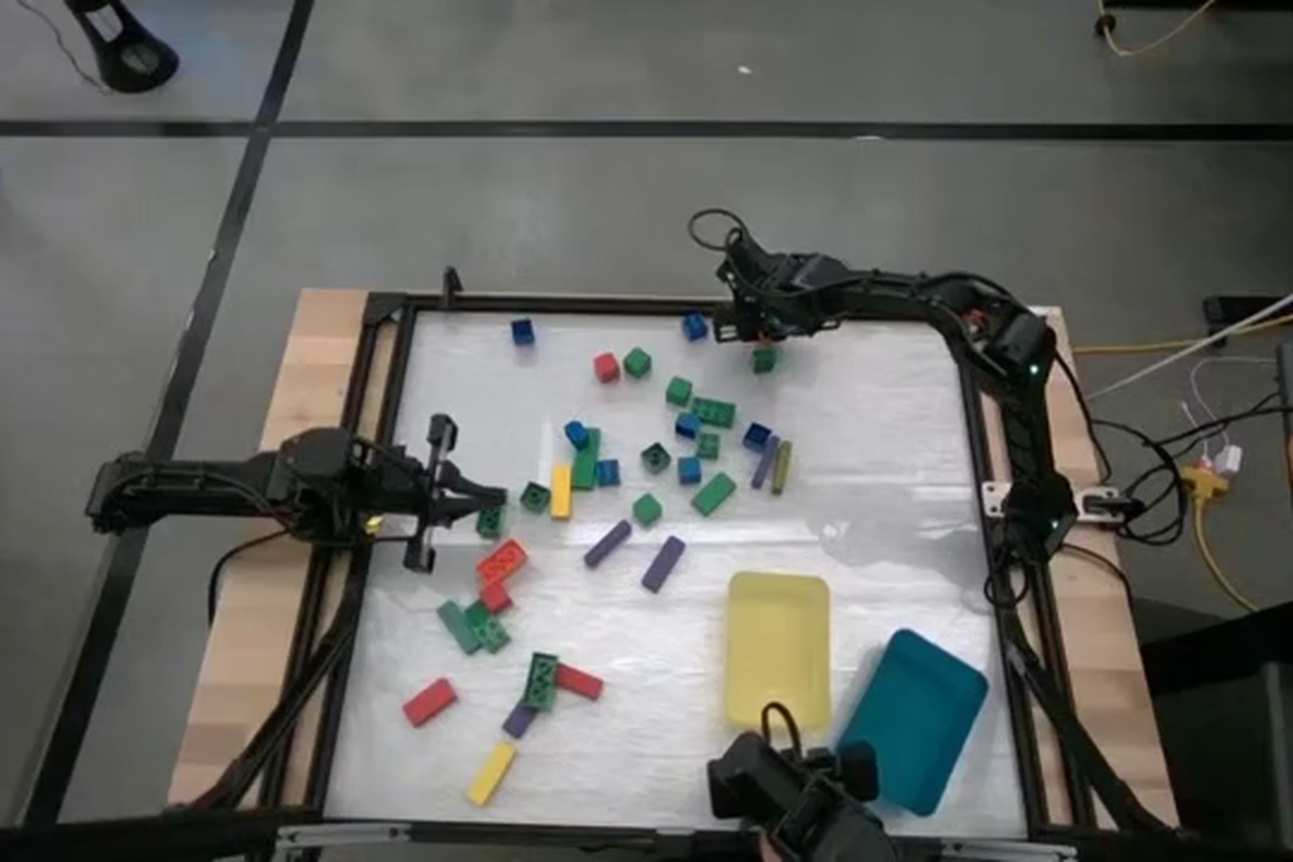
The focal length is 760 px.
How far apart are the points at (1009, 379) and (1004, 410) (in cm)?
8.4
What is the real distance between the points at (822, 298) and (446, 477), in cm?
47.9
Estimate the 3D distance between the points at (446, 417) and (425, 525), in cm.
12.6
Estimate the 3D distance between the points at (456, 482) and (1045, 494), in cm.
68.7
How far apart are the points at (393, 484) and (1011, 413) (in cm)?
66.6
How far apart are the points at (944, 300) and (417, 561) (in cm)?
62.2
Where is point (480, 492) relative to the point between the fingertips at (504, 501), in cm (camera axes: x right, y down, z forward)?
-2.6, -1.2, -0.7
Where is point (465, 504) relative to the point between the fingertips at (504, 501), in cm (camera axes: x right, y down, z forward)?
-4.1, 0.1, -1.4
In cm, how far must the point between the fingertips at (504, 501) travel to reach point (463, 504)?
4.6
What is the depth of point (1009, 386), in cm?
76.1
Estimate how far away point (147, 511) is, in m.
0.924
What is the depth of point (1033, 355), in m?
0.754
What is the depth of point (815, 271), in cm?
90.1
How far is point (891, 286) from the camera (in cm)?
82.7
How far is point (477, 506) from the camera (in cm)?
87.5
